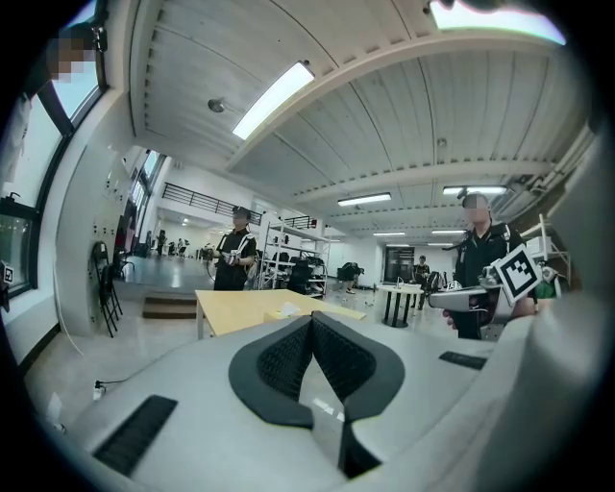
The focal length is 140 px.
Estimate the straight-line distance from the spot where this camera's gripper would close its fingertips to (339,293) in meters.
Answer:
5.002

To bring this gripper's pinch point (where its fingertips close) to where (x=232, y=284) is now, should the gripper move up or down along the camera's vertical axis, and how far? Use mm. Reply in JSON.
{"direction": "down", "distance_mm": 391}

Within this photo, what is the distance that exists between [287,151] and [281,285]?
2.537 metres

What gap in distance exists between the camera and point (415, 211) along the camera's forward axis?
11.446ft

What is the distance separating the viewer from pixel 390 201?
3.299 m

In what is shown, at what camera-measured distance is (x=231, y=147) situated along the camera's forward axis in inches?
78.86

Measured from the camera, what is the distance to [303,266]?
3052 millimetres

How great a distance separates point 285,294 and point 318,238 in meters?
2.736

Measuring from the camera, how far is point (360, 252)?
17.916 feet

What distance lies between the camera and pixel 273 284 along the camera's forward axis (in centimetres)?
284.3

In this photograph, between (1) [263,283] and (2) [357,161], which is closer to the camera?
(2) [357,161]

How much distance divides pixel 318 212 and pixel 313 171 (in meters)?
2.081

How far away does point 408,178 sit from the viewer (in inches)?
80.54

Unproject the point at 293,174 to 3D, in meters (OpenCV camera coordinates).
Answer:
(-0.305, -1.419, 2.778)

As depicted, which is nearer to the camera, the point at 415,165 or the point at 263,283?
the point at 415,165

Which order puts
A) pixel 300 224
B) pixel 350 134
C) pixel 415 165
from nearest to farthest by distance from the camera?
pixel 350 134 < pixel 415 165 < pixel 300 224

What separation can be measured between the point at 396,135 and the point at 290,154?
1.603 meters

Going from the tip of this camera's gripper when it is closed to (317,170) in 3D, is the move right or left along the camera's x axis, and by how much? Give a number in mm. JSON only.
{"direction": "right", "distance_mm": 162}

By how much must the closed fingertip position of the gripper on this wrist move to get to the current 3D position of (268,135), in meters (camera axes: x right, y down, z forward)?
(-0.587, -1.621, 1.669)

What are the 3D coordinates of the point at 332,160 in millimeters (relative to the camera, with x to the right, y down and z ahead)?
(410, -1395, 2223)

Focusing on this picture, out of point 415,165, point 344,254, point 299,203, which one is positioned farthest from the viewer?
point 344,254

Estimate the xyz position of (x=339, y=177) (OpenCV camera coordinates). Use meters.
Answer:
(0.612, -1.313, 2.671)

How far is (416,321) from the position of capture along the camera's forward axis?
2.511 m

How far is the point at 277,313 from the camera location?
27.43 inches

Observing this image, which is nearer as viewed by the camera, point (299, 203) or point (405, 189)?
point (405, 189)

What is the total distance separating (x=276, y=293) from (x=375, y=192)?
2.961m

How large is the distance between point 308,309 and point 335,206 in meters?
3.512
